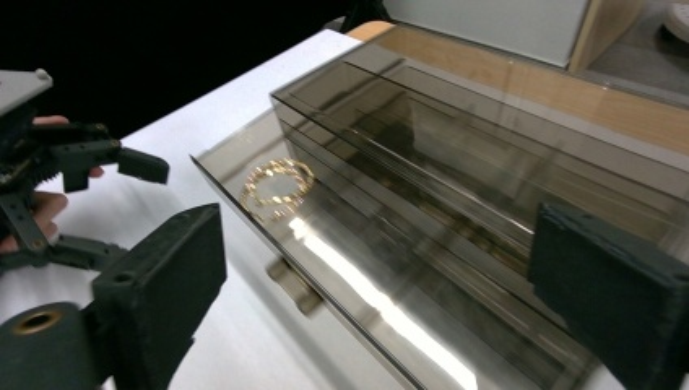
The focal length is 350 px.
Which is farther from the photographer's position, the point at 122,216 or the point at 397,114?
the point at 122,216

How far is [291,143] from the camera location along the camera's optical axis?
0.856ft

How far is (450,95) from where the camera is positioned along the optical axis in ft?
0.959

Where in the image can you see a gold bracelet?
(277, 184)

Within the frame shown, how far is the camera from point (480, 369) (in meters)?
0.209

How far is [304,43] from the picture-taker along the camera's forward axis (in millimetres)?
522

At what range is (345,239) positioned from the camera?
0.935 ft

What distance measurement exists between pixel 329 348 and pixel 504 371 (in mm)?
107

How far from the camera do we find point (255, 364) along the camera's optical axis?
230 millimetres

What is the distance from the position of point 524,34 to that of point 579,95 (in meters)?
1.301

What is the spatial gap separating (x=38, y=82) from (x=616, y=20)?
5.731 ft

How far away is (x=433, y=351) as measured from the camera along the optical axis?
220 mm

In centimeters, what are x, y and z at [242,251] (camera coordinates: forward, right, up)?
(29.3, -8.4, -4.7)

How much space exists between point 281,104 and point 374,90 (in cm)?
8.9

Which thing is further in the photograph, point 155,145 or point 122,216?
point 155,145

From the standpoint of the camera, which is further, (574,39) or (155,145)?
(574,39)

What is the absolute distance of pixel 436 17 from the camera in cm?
150.0

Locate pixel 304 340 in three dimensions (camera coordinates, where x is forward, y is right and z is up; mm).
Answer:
(236, -26, -98)
